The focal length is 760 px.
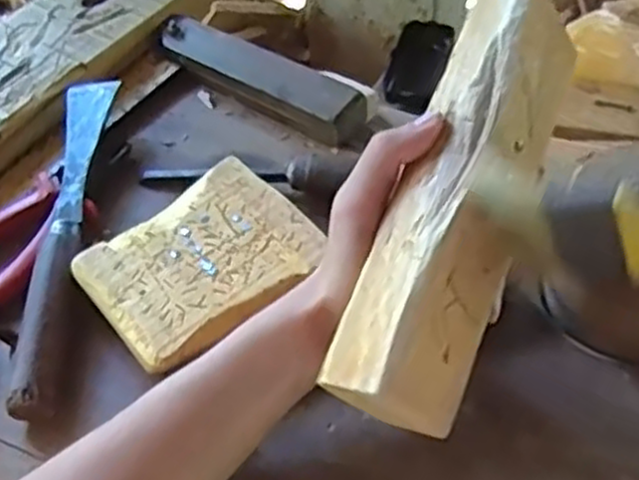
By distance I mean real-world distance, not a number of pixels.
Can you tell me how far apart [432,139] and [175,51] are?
1.074 ft

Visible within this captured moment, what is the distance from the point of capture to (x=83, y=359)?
45.6 centimetres

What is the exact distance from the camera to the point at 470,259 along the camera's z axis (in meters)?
0.341

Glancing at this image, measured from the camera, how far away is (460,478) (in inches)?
15.94

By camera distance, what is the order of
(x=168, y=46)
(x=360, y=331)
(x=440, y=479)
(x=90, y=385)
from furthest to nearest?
(x=168, y=46) → (x=90, y=385) → (x=440, y=479) → (x=360, y=331)

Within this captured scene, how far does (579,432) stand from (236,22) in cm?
54.2

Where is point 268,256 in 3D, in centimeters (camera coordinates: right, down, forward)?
(-3.1, 1.0, 45.0)

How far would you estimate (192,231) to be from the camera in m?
0.467

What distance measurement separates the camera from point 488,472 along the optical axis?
0.406 meters

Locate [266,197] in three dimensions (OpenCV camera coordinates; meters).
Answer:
(-0.034, -0.027, 0.480)

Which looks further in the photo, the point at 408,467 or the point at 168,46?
the point at 168,46

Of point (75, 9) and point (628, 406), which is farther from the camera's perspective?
point (75, 9)

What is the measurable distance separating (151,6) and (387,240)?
39.0 cm

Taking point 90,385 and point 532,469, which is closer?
point 532,469

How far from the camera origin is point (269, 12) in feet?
2.670

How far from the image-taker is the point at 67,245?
481mm

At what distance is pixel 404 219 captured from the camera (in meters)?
0.344

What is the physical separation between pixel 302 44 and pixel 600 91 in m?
0.383

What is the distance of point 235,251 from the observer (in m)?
0.455

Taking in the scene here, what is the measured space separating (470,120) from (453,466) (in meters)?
0.181

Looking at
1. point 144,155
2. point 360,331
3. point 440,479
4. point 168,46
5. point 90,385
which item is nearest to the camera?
point 360,331

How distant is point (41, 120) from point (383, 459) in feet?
1.189

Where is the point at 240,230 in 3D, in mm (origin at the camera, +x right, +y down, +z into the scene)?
(-49, -6, 466)
